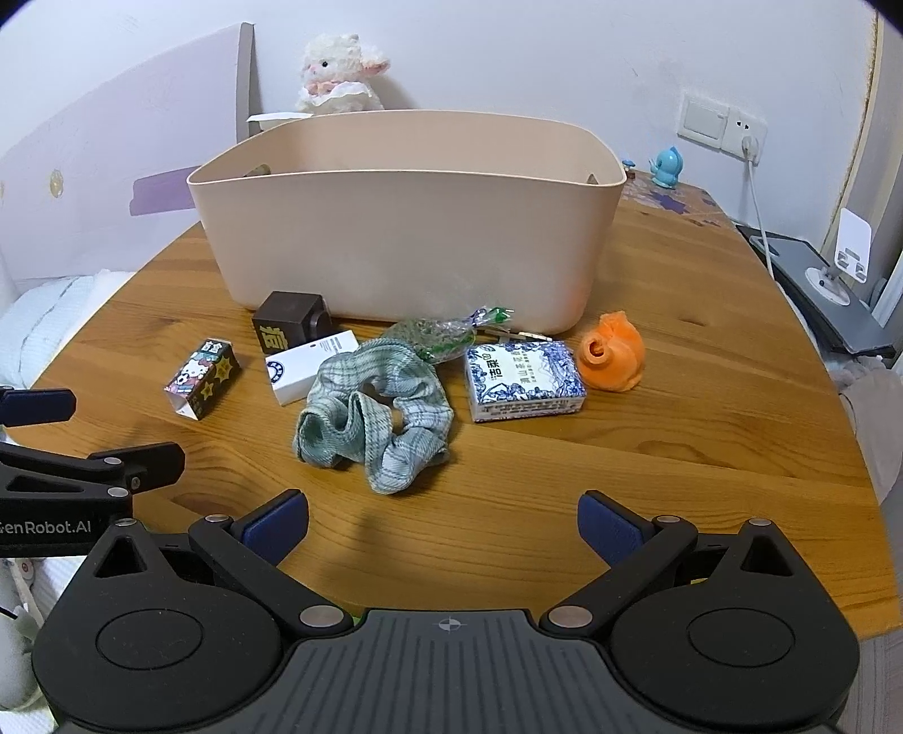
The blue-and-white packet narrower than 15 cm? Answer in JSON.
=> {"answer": true}
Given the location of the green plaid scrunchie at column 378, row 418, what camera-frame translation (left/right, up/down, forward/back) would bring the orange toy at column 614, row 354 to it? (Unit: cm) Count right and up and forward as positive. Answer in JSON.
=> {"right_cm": -13.2, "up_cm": -3.5, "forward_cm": -5.4}
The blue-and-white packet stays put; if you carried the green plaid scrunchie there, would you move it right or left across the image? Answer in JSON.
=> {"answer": "right"}
